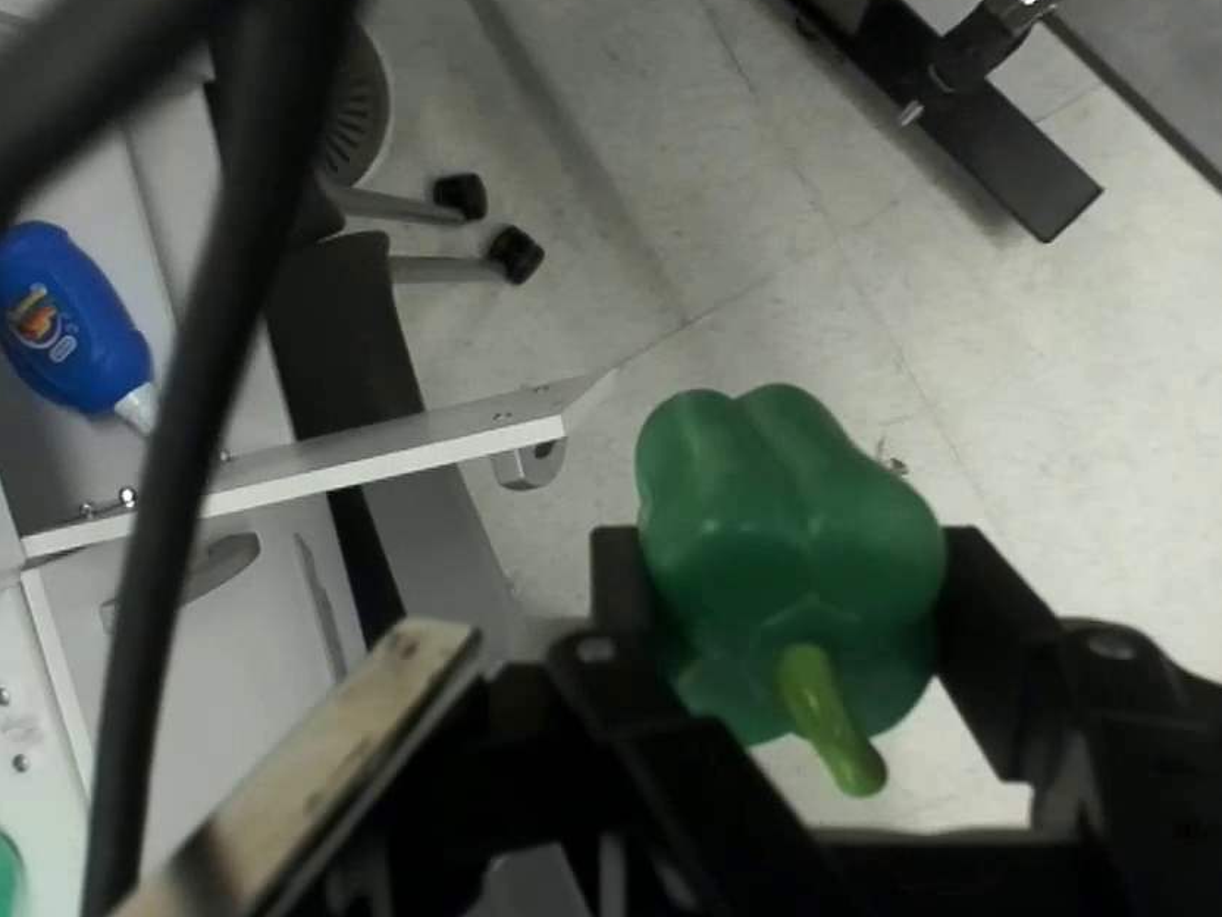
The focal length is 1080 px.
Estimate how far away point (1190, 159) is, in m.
0.401
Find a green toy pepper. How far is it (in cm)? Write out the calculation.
Pixel: (786, 504)
Endpoints: (650, 577), (946, 558)
Span in the image = sqrt((946 - 650)^2 + (577 - 558)^2) = 297 px
Physical span ≈ 4.1 cm
Distance = focal length * physical span / span in the image = 1080 * 4.1 / 297 = 14.9 cm
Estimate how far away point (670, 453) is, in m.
0.173
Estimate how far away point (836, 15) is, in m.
1.012
